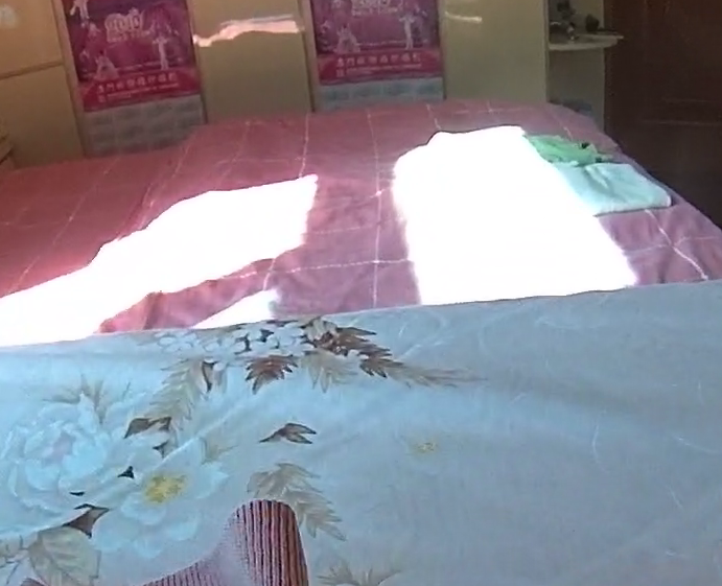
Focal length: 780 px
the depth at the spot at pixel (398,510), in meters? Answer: 0.300 m
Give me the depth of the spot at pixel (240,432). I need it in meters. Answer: 0.353 m
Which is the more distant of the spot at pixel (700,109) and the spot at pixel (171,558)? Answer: the spot at pixel (700,109)
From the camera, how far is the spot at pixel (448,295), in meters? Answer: 0.974 m
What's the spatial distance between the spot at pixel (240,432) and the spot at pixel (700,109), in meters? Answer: 3.071 m
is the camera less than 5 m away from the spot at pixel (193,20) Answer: yes
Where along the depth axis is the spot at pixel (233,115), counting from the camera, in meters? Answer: 2.402 m
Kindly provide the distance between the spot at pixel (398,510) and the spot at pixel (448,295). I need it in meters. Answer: 0.686 m
